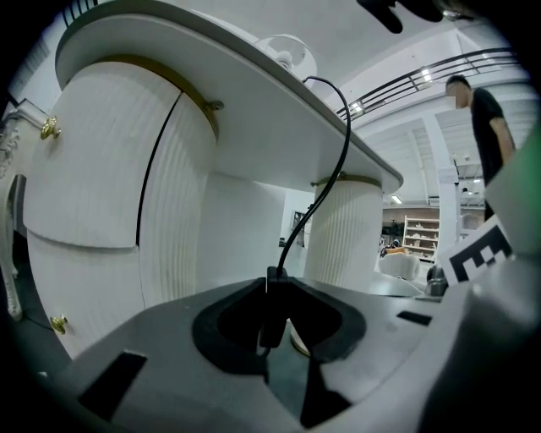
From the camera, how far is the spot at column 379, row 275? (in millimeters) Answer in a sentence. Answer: In this image, the depth of the spot at column 379, row 275 is roughly 1626 millimeters.
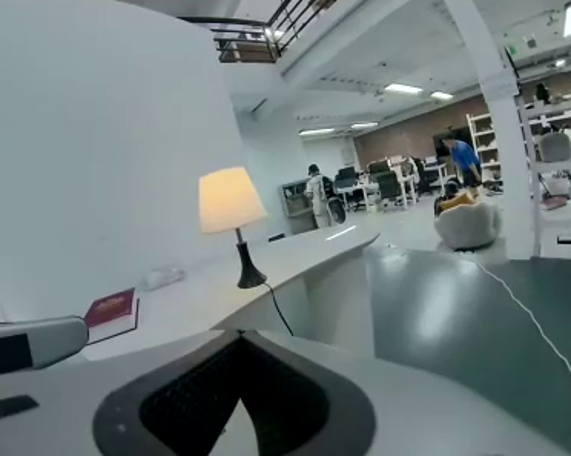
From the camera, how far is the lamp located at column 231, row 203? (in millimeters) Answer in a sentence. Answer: In this image, the depth of the lamp located at column 231, row 203 is roughly 616 millimeters.
